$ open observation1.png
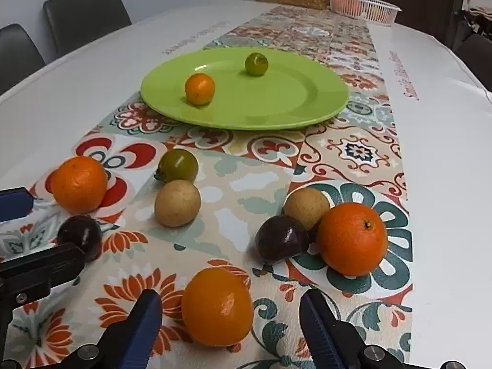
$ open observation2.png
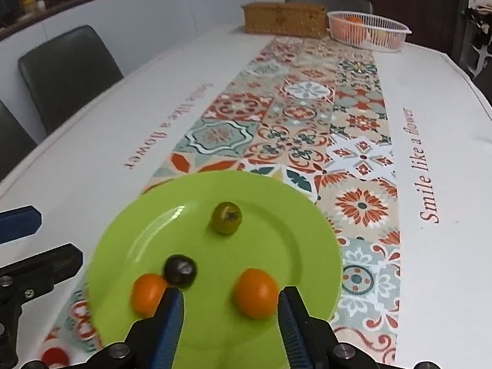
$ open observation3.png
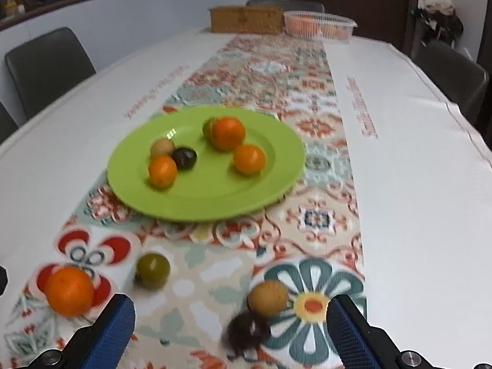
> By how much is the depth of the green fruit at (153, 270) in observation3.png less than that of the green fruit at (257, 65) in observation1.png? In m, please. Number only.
0.104
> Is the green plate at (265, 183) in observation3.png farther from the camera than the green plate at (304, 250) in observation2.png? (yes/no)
Yes
